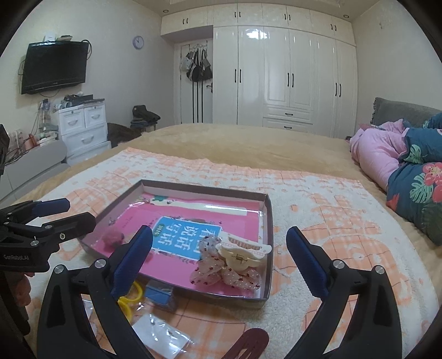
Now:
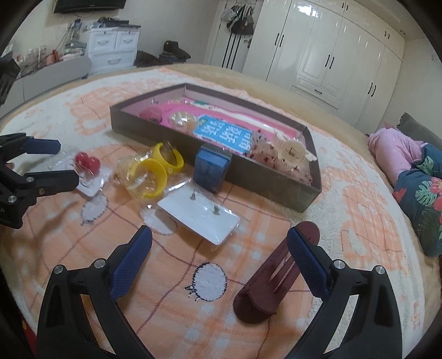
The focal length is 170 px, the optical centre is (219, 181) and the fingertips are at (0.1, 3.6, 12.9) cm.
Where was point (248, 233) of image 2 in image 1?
[202, 343]
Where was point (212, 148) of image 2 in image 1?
[155, 286]
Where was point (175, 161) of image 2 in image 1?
[135, 291]
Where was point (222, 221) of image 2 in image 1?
[175, 342]
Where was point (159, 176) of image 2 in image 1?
[124, 310]
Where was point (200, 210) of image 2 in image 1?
[157, 334]
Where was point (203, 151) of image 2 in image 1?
[148, 289]
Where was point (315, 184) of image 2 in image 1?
[264, 287]
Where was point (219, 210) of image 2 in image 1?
[172, 333]
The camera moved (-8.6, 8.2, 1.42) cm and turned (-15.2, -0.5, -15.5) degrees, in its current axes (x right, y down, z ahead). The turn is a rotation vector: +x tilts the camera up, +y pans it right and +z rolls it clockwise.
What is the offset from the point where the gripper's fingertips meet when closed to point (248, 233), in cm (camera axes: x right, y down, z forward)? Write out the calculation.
Same point in image 1: (202, 343)
Lens distortion: too large to triangulate
Estimated depth ≈ 14.7 cm
Right of the camera ≈ 2.6 cm
Down from the camera ≈ 4.7 cm
Offset = (right, down, depth) - fingertips = (2.6, 4.7, 14.7) - (0.1, 3.6, 12.9) = (2.5, 1.1, 1.8) cm
Is that point where the fingertips would close? maybe
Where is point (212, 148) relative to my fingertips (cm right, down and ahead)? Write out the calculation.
Same point in image 1: (155, 286)
Lens distortion: too large to triangulate
Estimated depth ≈ 16.4 cm
Right of the camera = (x - centre x) · depth / focal length = (212 - 219) · 16.4 / 170 = -0.7 cm
Down from the camera = (y - centre y) · depth / focal length = (148 - 181) · 16.4 / 170 = -3.2 cm
Offset = (right, down, depth) - fingertips = (-0.7, -3.2, 16.4) - (0.1, 3.6, 12.9) = (-0.8, -6.8, 3.5) cm
Is that point where the fingertips would close? no
